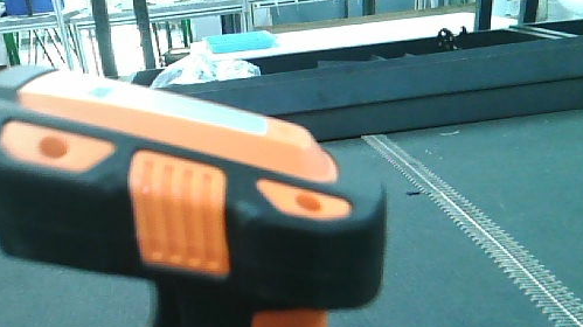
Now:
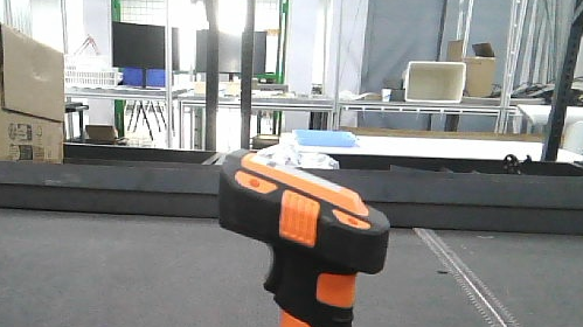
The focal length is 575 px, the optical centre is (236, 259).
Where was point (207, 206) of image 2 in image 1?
hidden
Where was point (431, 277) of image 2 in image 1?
[401, 203]
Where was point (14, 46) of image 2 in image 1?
out of view
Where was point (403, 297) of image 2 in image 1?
hidden
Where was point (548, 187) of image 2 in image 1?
[516, 58]
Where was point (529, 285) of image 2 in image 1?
[525, 192]
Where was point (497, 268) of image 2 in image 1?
[477, 174]
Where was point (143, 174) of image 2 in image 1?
hidden
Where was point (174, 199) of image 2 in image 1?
hidden
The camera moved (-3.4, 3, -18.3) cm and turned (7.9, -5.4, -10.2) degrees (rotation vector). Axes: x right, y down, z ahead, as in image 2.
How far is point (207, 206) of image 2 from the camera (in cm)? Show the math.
Match in image 1: hidden, so can't triangulate
Estimated depth ≈ 94.2 cm
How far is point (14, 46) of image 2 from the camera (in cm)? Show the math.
Match in image 1: out of view, so can't triangulate
Estimated depth ≈ 97.7 cm
